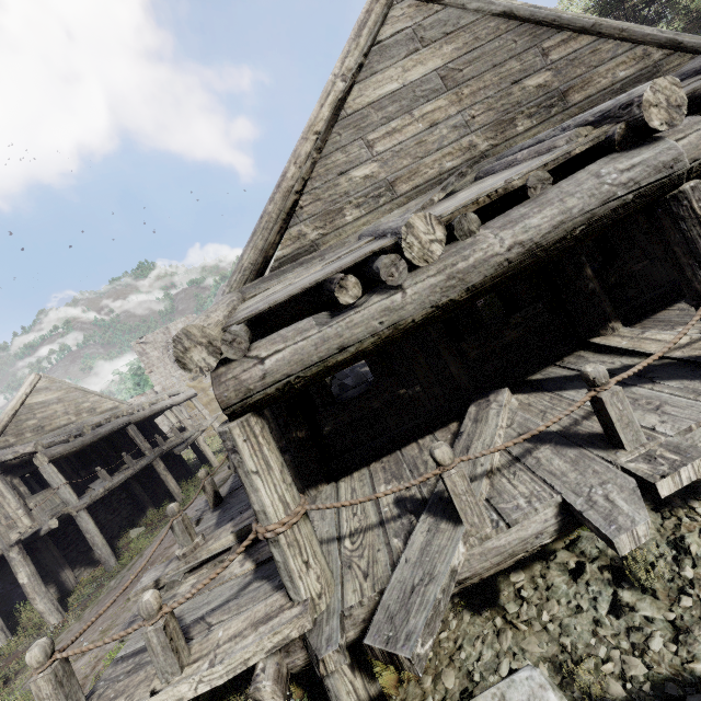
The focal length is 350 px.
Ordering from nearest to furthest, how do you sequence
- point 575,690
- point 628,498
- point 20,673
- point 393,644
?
point 393,644
point 628,498
point 575,690
point 20,673

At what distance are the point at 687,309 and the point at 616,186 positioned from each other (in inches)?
130

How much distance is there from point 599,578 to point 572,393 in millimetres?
1928

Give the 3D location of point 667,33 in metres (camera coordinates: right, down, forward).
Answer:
(4.85, -4.85, 5.36)

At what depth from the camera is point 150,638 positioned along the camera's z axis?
117 inches

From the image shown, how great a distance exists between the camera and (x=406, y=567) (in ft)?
9.61

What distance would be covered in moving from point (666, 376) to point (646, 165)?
2.13m

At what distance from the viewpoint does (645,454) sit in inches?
115

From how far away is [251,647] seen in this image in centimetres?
285

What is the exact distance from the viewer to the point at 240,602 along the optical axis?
3719mm

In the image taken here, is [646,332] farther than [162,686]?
Yes

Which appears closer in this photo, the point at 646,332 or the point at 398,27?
the point at 646,332

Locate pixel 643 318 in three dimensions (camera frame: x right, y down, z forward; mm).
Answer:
(4483, -494, 5363)

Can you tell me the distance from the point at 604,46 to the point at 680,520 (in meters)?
6.65

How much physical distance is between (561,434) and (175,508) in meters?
5.35

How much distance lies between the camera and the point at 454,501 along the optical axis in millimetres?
3006

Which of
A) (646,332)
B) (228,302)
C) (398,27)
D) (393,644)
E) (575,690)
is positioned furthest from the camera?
(398,27)

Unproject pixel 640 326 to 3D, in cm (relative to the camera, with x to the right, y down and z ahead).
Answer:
(424, -34, 513)

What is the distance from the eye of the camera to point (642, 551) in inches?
136

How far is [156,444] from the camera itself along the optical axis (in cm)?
2152

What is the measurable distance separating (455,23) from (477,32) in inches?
14.0

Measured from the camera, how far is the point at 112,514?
16.3 metres

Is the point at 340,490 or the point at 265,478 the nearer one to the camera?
the point at 265,478
